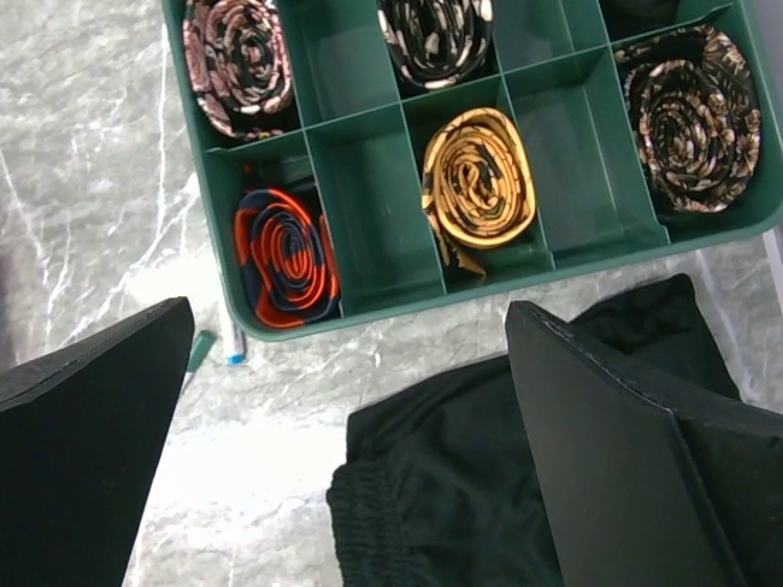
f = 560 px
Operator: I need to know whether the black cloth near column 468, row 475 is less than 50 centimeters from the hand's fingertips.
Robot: Yes
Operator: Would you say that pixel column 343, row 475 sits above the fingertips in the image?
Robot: No
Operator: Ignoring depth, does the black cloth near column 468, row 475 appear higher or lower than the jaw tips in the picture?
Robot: Lower
